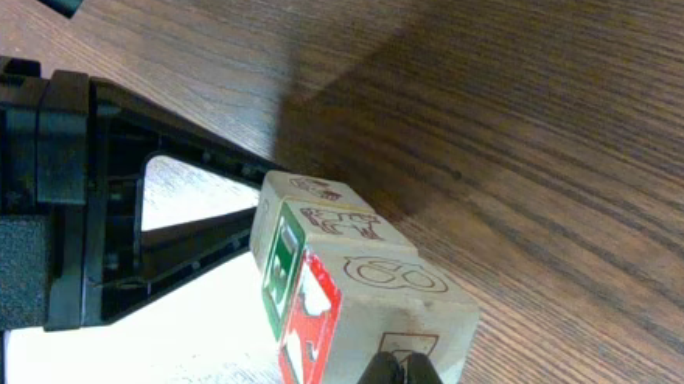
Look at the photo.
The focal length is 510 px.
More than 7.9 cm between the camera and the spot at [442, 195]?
Yes
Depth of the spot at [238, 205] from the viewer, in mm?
222 mm
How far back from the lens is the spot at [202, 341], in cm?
24.1 cm
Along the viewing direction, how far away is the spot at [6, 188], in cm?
10.9 cm
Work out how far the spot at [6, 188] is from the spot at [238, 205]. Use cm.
11.6 cm
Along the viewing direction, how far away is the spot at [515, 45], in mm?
144 mm
